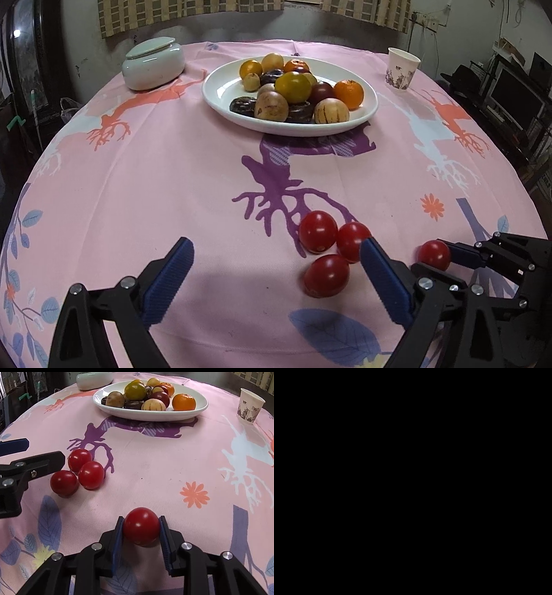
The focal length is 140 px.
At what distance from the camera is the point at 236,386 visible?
0.59 m

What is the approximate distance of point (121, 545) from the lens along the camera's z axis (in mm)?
101

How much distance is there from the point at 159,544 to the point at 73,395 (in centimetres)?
50.1

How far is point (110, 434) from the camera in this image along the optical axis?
0.673 ft

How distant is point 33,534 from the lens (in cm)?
11.6

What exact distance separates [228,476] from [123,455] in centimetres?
14.1

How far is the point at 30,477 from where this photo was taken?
76 millimetres

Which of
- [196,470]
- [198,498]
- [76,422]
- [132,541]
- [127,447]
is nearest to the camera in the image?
[132,541]

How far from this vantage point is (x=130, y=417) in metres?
0.21

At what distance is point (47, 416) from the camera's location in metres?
0.28

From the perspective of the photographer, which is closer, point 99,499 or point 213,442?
point 99,499

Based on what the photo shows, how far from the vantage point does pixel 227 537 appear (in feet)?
0.36

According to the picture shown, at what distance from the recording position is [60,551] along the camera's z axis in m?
0.11

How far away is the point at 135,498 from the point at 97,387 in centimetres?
44.8

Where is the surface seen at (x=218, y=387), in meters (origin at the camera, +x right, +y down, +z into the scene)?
(0.565, -0.687, 0.672)

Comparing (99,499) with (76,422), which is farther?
(76,422)

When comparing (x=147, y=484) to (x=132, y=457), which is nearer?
(x=147, y=484)

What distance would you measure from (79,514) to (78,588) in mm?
94

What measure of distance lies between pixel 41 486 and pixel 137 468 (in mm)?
132

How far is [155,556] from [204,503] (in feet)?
0.24

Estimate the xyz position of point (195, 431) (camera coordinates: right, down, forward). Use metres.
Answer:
(0.100, -0.090, 0.210)

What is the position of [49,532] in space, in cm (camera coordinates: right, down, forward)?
(-9.5, 5.1, 12.0)

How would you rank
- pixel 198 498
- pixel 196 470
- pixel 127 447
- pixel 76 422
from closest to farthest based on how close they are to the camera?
pixel 198 498, pixel 196 470, pixel 127 447, pixel 76 422
